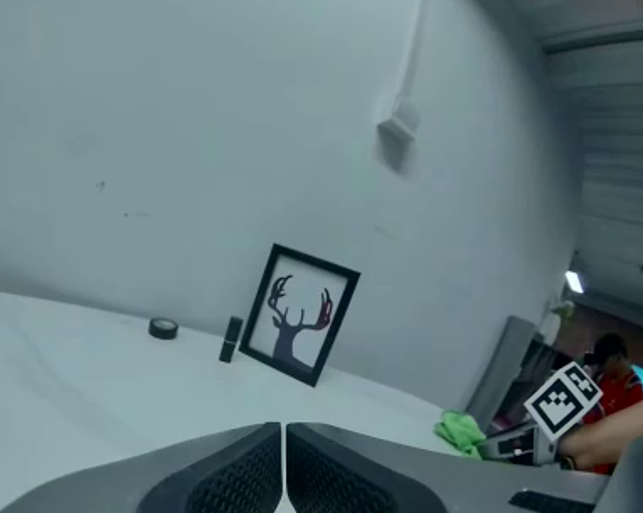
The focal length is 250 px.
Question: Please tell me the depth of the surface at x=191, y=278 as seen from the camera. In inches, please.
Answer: 16.9 inches

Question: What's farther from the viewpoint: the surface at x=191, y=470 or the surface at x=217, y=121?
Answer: the surface at x=217, y=121

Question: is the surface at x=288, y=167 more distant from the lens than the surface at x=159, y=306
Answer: yep

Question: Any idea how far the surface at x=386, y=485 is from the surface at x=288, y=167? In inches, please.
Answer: 20.1 inches

